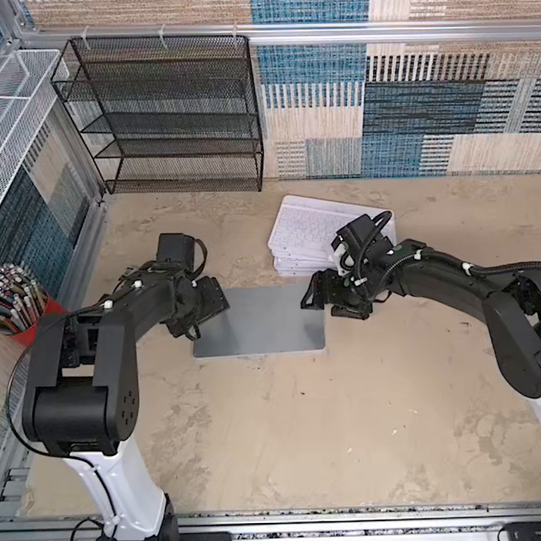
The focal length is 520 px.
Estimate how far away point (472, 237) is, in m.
1.140
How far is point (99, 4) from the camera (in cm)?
92.3
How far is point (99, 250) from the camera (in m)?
1.137
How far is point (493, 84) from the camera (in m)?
1.091
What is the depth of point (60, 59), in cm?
90.6
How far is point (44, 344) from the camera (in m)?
0.515
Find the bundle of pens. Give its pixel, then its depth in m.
(11, 298), 0.834 m
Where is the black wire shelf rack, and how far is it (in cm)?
(153, 113), 112.0 cm
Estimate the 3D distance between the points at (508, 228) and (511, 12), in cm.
44.2
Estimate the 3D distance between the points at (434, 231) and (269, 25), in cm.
54.0
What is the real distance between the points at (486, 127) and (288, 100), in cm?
44.7
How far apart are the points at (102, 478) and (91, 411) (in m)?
0.104
